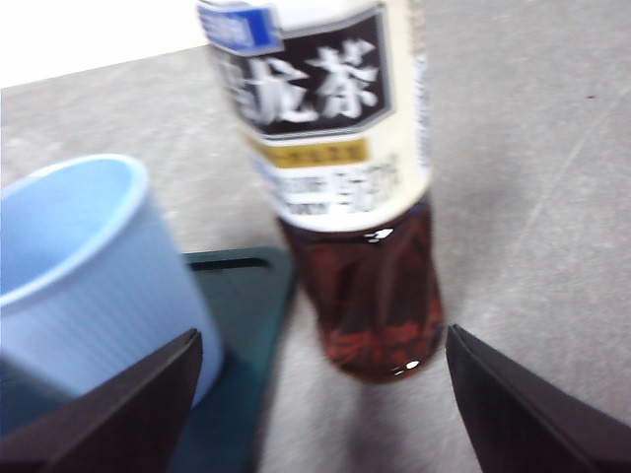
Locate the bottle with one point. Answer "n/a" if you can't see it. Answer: (x=345, y=196)
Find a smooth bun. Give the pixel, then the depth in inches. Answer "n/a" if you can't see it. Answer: n/a
